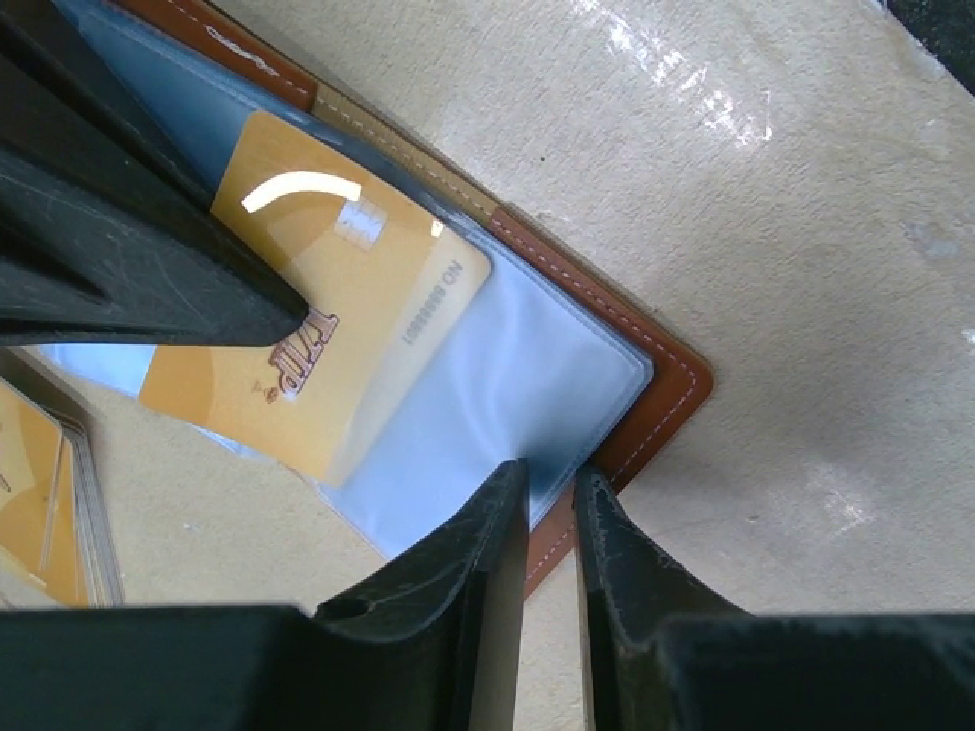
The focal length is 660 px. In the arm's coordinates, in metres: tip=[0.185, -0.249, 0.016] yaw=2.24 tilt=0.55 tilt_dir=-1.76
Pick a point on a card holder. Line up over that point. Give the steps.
Card holder: pixel (529, 387)
Going straight down, the gripper lands at: (553, 475)
Offset right in the image ≈ -0.005 m
Offset up in the image ≈ 0.021 m
Image right, in the arm's axes = (cos(yaw), sin(yaw)) = (cos(2.24), sin(2.24)) = (-0.620, 0.784)
Image up, in the arm's axes = (-sin(yaw), cos(yaw)) = (-0.784, -0.620)
Move = offset right × image right + offset up × image up = -0.005 × (-0.620, 0.784) + 0.021 × (-0.784, -0.620) = (-0.013, -0.017) m
New position = tip + move = (0.185, -0.249) + (-0.013, -0.017) = (0.172, -0.266) m
Length of the move = √((-0.013)² + (-0.017)²) = 0.021 m
Lined up already (within 0.02 m)? 0.021 ≥ 0.02, so no
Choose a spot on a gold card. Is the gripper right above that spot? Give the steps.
Gold card: pixel (349, 239)
Going straight down, the gripper lands at: (553, 475)
Offset right in the image ≈ -0.044 m
Offset up in the image ≈ 0.050 m
Image right, in the arm's axes = (cos(yaw), sin(yaw)) = (cos(2.24), sin(2.24)) = (-0.620, 0.784)
Image up, in the arm's axes = (-sin(yaw), cos(yaw)) = (-0.784, -0.620)
Move = offset right × image right + offset up × image up = -0.044 × (-0.620, 0.784) + 0.050 × (-0.784, -0.620) = (-0.012, -0.065) m
New position = tip + move = (0.185, -0.249) + (-0.012, -0.065) = (0.173, -0.314) m
Length of the move = √((-0.012)² + (-0.065)²) = 0.066 m
Lined up (within 0.02 m)? 0.066 ≥ 0.02, so no
